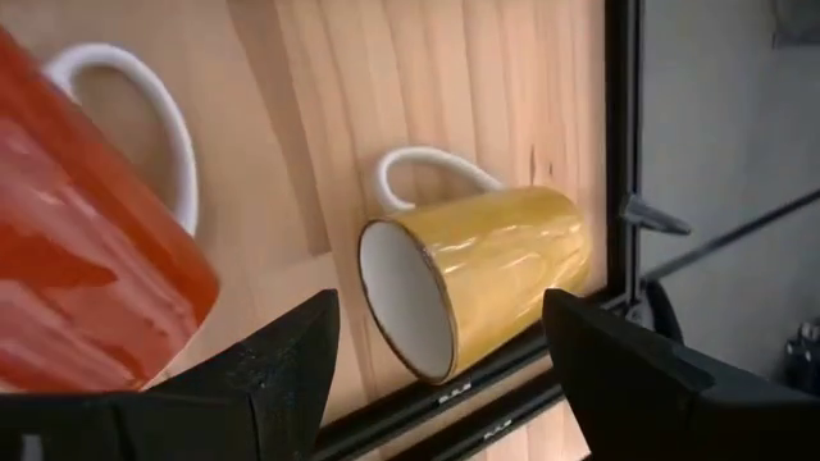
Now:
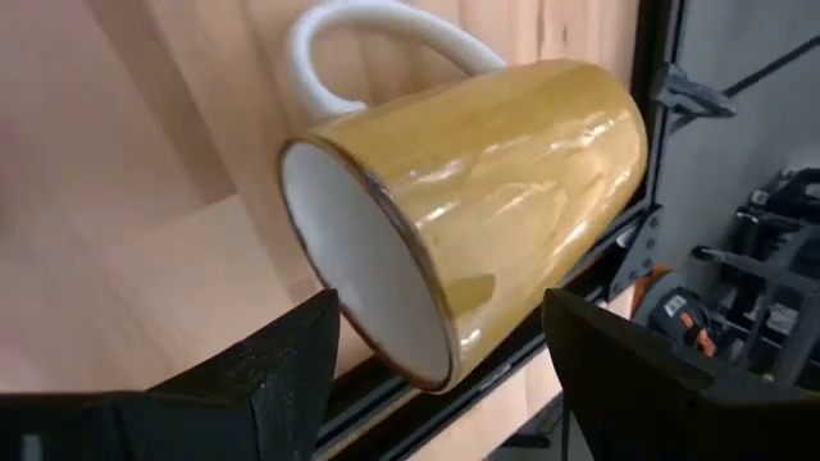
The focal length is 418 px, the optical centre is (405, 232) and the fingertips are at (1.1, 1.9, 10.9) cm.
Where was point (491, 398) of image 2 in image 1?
[494, 449]
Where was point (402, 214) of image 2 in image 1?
[435, 264]
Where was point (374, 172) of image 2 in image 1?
[420, 239]
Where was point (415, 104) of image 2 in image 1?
[446, 206]
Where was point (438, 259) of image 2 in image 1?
[451, 294]
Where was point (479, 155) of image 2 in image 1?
[483, 237]
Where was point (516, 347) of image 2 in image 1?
[517, 404]
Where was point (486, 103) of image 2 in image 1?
[489, 207]
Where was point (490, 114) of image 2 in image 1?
[491, 214]
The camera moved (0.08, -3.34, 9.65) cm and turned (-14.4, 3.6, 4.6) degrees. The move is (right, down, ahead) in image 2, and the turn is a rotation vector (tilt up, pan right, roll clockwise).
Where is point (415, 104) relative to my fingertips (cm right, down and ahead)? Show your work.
Same point in image 1: (446, 206)
Lens distortion: small
Corrected for the turn = (446, 206) rotated by (14.4, -3.6, -4.6) degrees = (414, 95)
Parallax in y = 95 − 104 = -9 px, too small to triangulate
Estimated depth ≈ 12.0 cm
Right of the camera = (x − centre x) × depth ÷ focal length = (415 − 405) × 12.0 ÷ 418 = 0.3 cm
Down from the camera = (y − centre y) × depth ÷ focal length = (104 − 232) × 12.0 ÷ 418 = -3.7 cm
Offset = (right, down, depth) − fingertips = (0.3, -3.7, 12.0) − (1.1, 1.9, 10.9) = (-0.8, -5.6, 1.1) cm
Between the fingers? no
